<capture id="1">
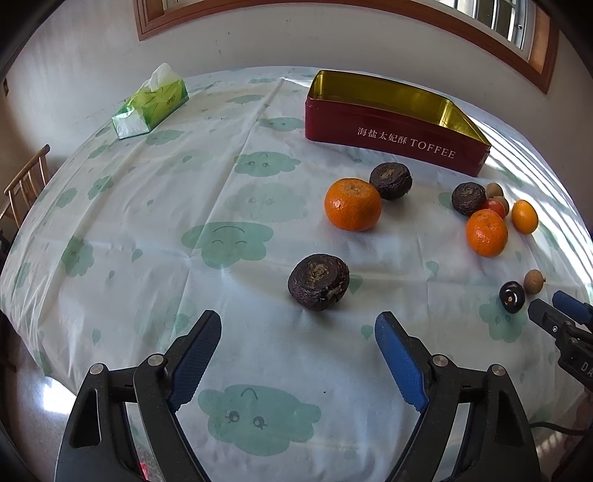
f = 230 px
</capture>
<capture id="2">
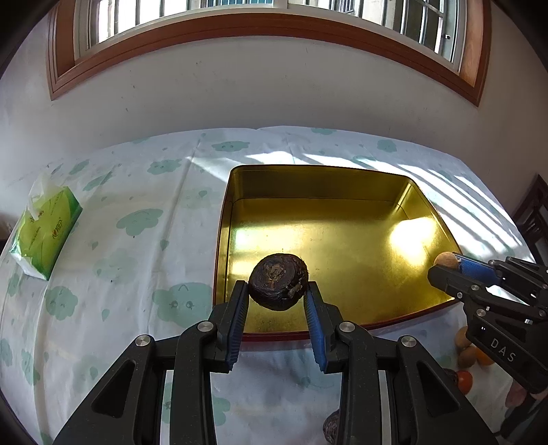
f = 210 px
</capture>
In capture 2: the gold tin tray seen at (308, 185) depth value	24.5 cm
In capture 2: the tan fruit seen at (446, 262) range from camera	12.9 cm
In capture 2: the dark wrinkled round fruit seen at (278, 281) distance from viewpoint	11.1 cm
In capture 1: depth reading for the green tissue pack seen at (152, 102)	26.4 cm
